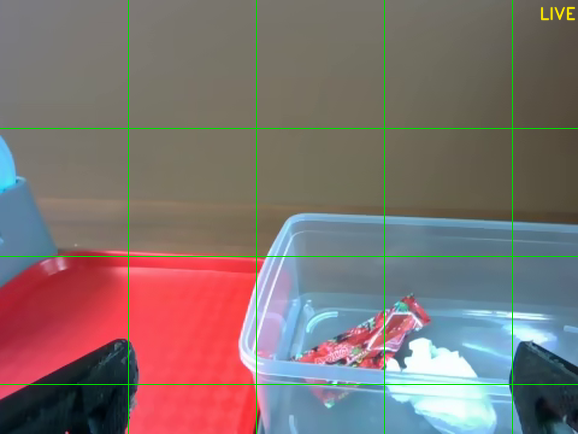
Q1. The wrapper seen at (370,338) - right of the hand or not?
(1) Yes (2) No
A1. (1) Yes

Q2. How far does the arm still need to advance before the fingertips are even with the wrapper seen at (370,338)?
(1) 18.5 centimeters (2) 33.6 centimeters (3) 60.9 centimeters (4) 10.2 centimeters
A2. (1) 18.5 centimeters

